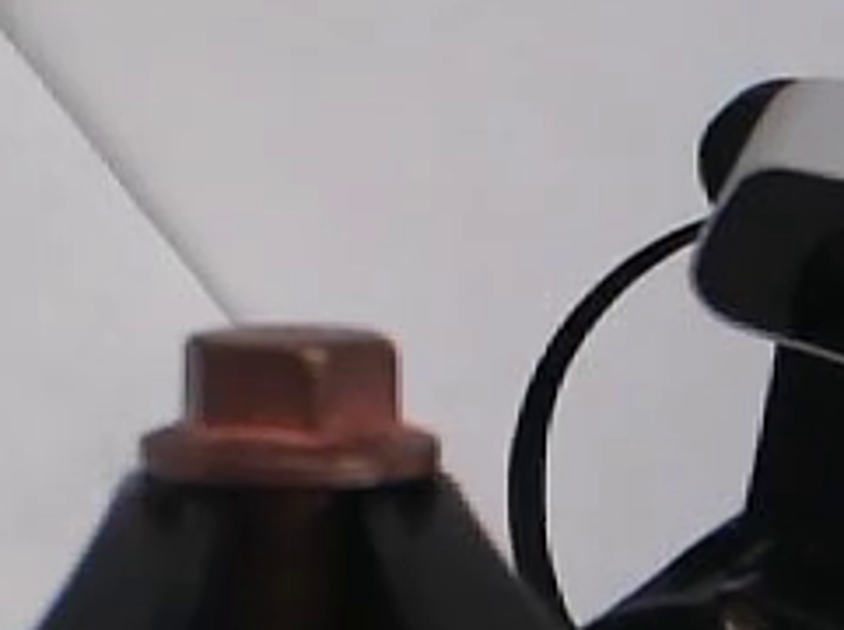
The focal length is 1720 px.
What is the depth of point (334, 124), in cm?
89.7
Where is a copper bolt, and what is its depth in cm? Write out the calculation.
Pixel: (295, 404)
Endpoints: (290, 327), (290, 488)
Span in pixels = 488 - 327 = 161 px
True span ≈ 1.1 cm
Depth = focal length · true span / span in pixels = 1720 · 1.1 / 161 = 11.8 cm
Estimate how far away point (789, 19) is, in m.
0.789
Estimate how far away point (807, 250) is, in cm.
19.8
